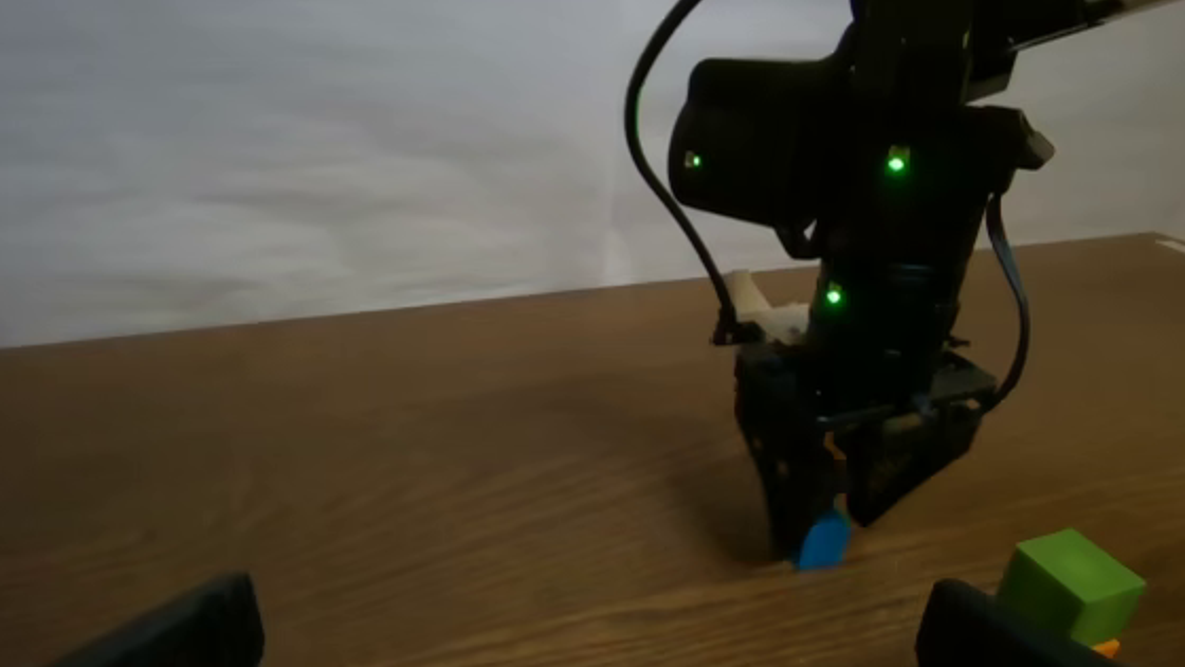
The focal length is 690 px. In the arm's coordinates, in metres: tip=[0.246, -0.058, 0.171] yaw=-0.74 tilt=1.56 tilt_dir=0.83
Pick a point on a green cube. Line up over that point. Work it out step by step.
Green cube: pixel (1069, 587)
Going straight down, the gripper lands: below the image
Offset right in the image ≈ 0.142 m
Offset up in the image ≈ 0.092 m
Image right, in the arm's axes = (cos(yaw), sin(yaw)) = (cos(-0.74), sin(-0.74)) = (0.738, -0.674)
Image up, in the arm's axes = (-sin(yaw), cos(yaw)) = (0.674, 0.738)
Move = offset right × image right + offset up × image up = 0.142 × (0.738, -0.674) + 0.092 × (0.674, 0.738) = (0.167, -0.028) m
Target = tip + move = (0.246, -0.058) + (0.167, -0.028) = (0.413, -0.086) m
Length of the move = √(0.167² + (-0.028)²) = 0.169 m
Lined up before the move (within 0.02 m)? 0.169 ≥ 0.02, so no
